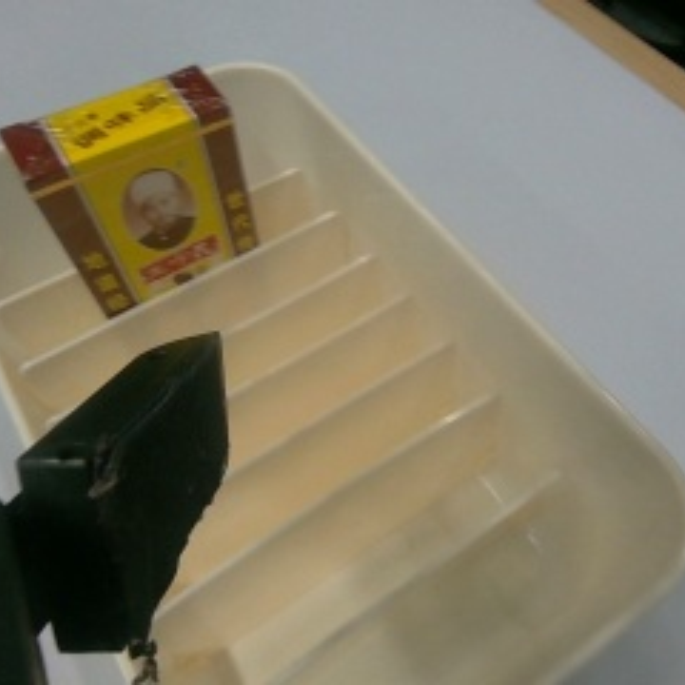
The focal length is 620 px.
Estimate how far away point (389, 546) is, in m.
0.231
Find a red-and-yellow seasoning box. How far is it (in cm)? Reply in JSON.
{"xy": [127, 161], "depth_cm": 17.0}
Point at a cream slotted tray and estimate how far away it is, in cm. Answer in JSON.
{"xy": [361, 572], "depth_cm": 22.6}
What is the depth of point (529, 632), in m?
0.218
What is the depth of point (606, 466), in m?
0.177
